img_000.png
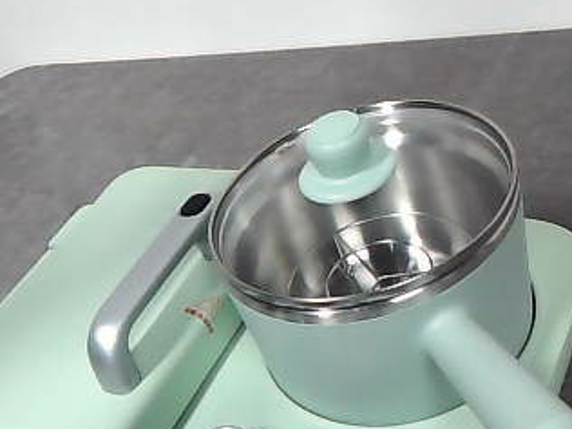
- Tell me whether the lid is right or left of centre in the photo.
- right
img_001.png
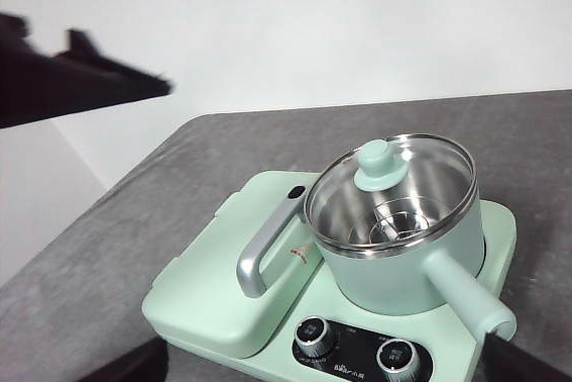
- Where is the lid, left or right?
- right
